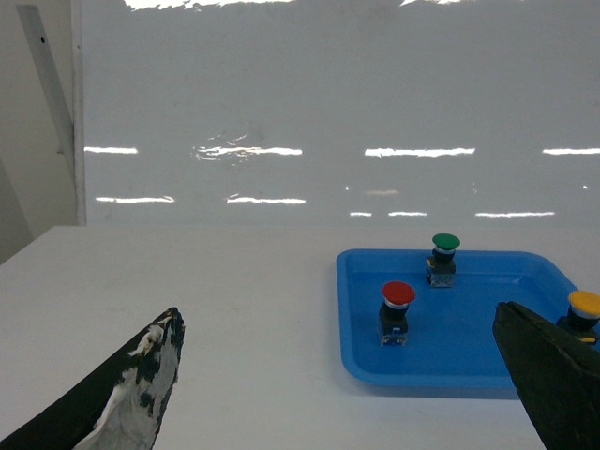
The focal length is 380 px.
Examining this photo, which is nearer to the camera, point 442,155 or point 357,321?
point 357,321

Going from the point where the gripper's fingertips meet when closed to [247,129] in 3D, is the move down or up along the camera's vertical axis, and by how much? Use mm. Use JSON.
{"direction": "up", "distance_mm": 221}

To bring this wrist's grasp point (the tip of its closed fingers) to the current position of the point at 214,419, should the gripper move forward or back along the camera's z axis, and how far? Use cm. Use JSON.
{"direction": "forward", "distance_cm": 28.0}

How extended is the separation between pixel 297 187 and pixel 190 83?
287 millimetres

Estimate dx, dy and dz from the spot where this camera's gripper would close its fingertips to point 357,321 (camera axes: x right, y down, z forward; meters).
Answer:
(0.058, 0.094, 0.387)

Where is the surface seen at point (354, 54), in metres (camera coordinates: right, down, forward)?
(0.091, -0.333, 0.710)

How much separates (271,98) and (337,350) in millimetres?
497

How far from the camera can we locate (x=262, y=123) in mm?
736

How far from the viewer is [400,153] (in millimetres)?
736

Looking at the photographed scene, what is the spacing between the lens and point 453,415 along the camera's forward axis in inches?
14.66

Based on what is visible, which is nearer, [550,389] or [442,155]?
[550,389]

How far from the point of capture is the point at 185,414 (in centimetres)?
38.5

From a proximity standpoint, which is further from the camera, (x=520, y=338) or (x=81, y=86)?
(x=81, y=86)

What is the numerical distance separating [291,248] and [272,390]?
0.29m

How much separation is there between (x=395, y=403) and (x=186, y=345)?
0.26 meters

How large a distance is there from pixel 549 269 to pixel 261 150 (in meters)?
0.53

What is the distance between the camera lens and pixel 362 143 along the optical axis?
735 mm

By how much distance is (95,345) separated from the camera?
0.47m

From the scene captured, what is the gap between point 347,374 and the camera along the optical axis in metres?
0.42

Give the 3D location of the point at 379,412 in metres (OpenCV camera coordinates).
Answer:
(0.074, 0.185, 0.379)

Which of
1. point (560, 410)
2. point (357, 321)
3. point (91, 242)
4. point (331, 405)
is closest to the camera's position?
point (560, 410)

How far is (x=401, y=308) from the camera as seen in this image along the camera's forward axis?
0.43 m

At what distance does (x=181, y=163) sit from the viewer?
2.465 ft

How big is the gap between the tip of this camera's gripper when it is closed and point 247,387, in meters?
0.35

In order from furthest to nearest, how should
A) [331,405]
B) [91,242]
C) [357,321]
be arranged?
[91,242] → [357,321] → [331,405]

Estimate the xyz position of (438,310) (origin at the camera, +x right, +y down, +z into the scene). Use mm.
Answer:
(176, 107, 501)

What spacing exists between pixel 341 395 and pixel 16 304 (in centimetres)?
48.3
